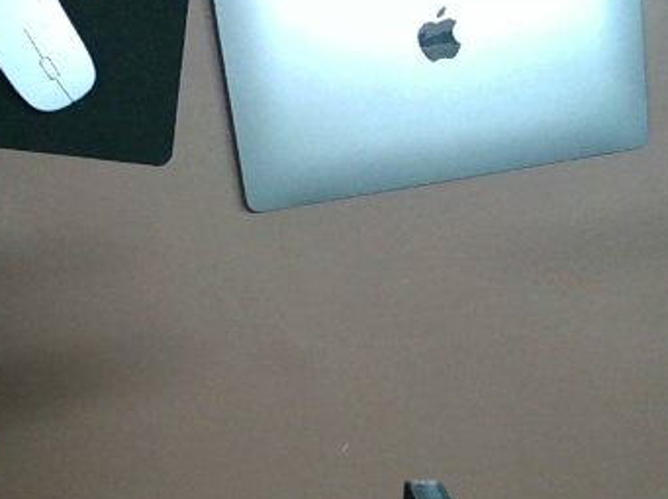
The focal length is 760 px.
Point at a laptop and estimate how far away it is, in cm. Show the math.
Location: (431, 30)
Endpoints: (224, 62), (638, 0)
Span in pixels = √((638 − 224)² + (62 − 0)²) = 419 px
Real span ≈ 30.0 cm
Depth = focal length × real span ÷ span in pixels = 760 × 30.0 ÷ 419 = 54.4 cm
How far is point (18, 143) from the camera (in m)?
0.538
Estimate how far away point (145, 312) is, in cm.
56.6
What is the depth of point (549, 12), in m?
0.537
